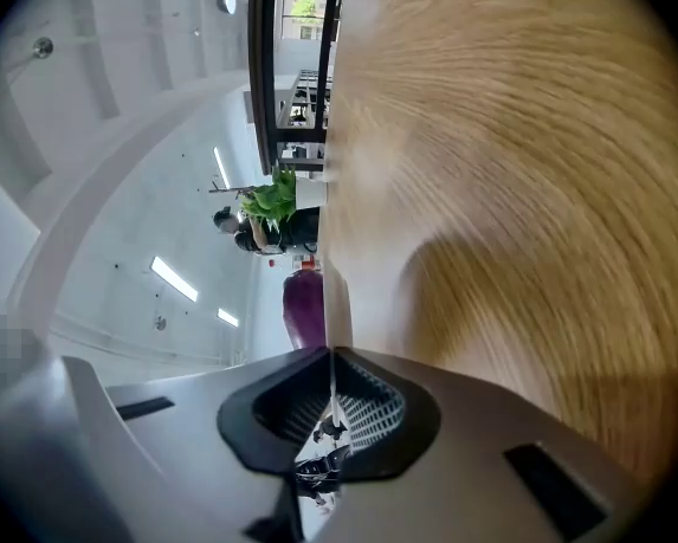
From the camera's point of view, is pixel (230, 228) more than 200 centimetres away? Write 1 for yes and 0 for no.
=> 0
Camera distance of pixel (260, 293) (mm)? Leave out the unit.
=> 5902
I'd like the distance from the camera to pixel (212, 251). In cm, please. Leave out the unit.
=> 438.4
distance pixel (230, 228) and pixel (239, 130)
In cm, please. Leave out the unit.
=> 417.7
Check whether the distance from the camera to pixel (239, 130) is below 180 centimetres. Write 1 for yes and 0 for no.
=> 0
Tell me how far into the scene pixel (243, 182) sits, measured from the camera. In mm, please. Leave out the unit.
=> 4830
